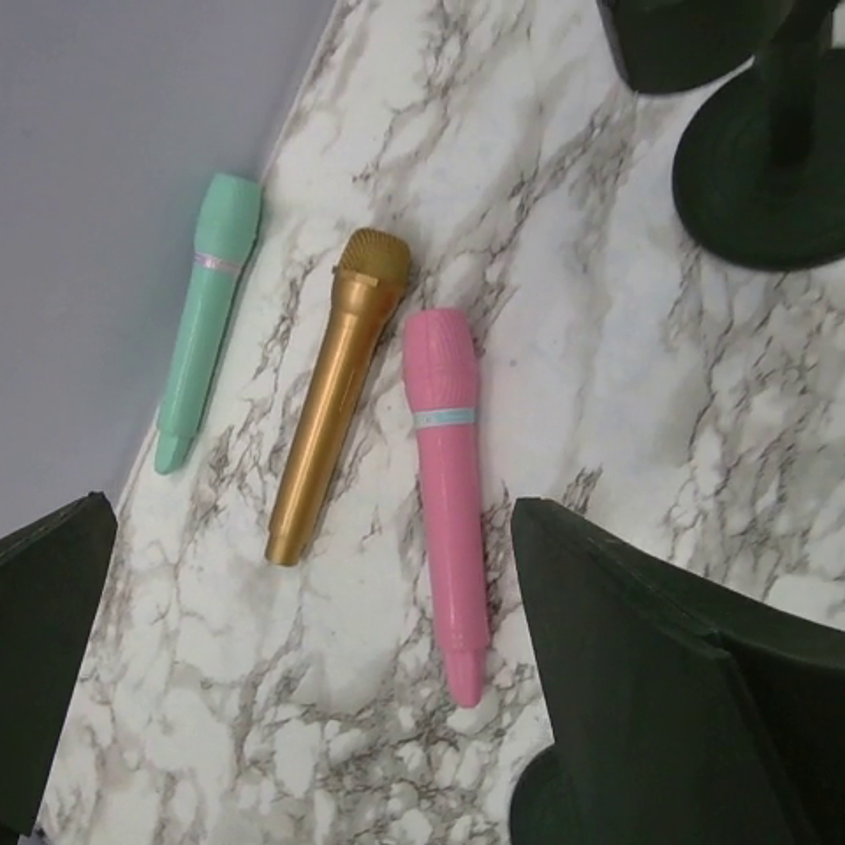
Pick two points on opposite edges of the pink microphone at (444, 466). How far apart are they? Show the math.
Physical size: about 23.1 cm
Edge pixels: (438, 308), (454, 699)
Size in pixels = sqrt((454 - 438)^2 + (699 - 308)^2) = 391 px
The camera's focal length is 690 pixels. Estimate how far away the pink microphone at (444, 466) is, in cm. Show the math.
Depth = focal length * physical size / size in pixels = 690 * 23.1 / 391 = 40.8 cm
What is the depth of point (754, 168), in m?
0.342
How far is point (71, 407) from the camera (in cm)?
52.7
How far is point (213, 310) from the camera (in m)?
0.525
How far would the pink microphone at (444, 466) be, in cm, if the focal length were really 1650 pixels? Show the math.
Depth = focal length * physical size / size in pixels = 1650 * 23.1 / 391 = 97.5 cm
